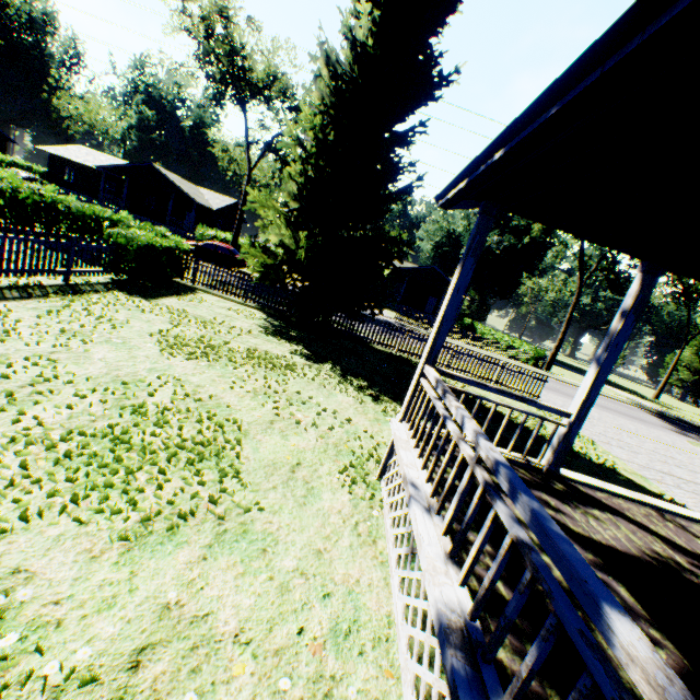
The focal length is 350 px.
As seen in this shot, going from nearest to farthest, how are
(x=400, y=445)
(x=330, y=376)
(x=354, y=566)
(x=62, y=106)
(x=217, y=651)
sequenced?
(x=217, y=651) < (x=354, y=566) < (x=400, y=445) < (x=330, y=376) < (x=62, y=106)

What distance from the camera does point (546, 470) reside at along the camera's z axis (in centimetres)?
558

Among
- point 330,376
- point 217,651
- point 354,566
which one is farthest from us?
point 330,376

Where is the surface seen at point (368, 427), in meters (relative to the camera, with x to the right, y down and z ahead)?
(0.39, 1.67, 7.58)

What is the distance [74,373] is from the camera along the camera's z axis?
5.65m

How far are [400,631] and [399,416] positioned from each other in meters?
2.79

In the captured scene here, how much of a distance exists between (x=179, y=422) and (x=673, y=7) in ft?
20.0

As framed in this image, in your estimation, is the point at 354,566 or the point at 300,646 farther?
the point at 354,566

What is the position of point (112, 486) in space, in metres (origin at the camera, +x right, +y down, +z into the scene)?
(-2.58, 1.48, 3.80)

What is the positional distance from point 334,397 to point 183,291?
938 cm

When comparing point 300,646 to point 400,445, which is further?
point 400,445

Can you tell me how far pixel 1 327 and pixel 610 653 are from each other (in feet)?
31.3

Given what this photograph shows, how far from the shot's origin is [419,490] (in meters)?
3.76

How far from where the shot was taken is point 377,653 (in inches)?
120

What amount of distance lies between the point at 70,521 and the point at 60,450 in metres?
1.18

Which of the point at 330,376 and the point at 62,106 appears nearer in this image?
the point at 330,376

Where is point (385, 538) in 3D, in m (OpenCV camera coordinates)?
(0.45, 2.41, 4.46)

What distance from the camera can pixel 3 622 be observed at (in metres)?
2.42

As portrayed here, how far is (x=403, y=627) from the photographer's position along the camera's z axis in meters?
3.24

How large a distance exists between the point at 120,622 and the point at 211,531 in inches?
43.3

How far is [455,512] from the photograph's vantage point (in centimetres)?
303

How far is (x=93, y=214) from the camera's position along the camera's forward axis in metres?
14.5

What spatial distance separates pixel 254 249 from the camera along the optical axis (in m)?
14.0
